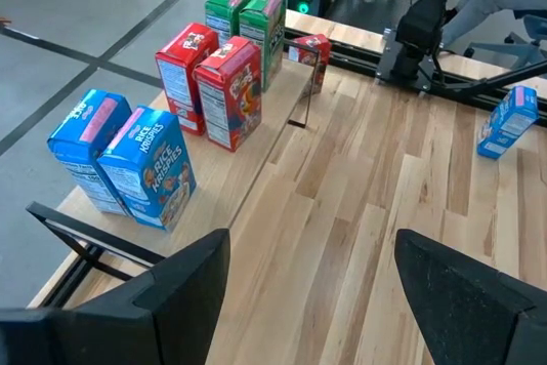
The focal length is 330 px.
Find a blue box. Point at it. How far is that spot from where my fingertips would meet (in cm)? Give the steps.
Where the fingertips would meet: at (317, 245), depth ≈ 11.0 cm
Blue box: at (513, 117), depth ≈ 58.5 cm
Ahead = object depth − fingertip depth = 58.5 − 11.0 = 47.5 cm
Right of the fingertips ≈ 39.4 cm
Down from the fingertips ≈ -14.4 cm
Distance = √(ahead² + right² + down²) = √(47.5² + 39.4² + (-14.4)²) = 63.4 cm
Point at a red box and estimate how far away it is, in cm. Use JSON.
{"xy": [228, 72], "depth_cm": 35.4}
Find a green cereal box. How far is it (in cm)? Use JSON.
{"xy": [256, 27], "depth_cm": 43.2}
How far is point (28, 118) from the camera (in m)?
1.713
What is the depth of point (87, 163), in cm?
30.1
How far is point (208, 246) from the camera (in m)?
0.089
